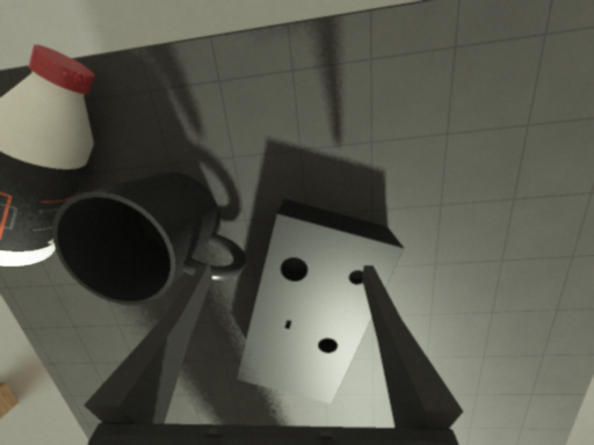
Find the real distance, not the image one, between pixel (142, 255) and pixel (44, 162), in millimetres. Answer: 91
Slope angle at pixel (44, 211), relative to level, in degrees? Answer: 67
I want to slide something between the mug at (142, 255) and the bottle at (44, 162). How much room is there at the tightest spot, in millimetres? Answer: 36
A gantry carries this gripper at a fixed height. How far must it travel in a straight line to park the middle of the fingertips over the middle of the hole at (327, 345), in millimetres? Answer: 93
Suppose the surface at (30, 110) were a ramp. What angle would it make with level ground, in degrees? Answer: 28
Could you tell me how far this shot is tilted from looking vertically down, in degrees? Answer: 20
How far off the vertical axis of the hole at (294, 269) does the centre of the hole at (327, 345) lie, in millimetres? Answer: 78
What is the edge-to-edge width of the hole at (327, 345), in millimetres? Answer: 17
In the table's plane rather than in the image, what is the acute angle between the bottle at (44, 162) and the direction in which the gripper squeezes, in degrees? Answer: 54
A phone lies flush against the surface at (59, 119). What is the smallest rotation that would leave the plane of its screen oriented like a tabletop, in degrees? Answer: 60
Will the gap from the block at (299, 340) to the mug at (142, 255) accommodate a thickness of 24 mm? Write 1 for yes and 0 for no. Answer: 0
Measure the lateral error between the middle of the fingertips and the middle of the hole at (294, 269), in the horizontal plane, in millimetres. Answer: 16
